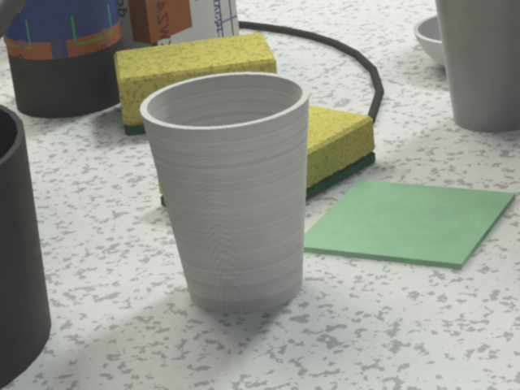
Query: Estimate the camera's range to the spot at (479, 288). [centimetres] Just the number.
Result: 68.1
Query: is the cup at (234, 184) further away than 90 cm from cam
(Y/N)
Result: N
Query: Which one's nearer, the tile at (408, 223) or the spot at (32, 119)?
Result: tile at (408, 223)
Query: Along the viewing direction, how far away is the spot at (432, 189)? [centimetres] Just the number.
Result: 78.5
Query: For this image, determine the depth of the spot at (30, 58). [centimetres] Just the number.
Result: 95.2
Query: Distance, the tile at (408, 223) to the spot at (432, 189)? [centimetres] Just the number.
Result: 4.5
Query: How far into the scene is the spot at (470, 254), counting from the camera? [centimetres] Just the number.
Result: 71.1
